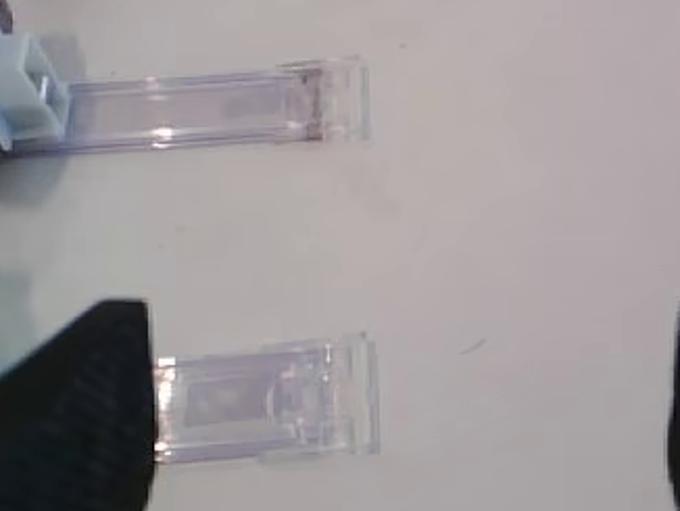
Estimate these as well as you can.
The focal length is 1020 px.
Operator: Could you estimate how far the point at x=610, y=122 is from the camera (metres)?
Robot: Approximately 0.39 metres.
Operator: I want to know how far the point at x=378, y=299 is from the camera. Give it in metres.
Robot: Roughly 0.36 metres.
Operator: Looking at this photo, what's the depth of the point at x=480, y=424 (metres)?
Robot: Maybe 0.33 metres.
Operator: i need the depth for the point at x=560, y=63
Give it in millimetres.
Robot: It's 407 millimetres away.
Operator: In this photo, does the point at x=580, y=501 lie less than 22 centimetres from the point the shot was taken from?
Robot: no
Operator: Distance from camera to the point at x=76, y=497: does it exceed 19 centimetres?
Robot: no
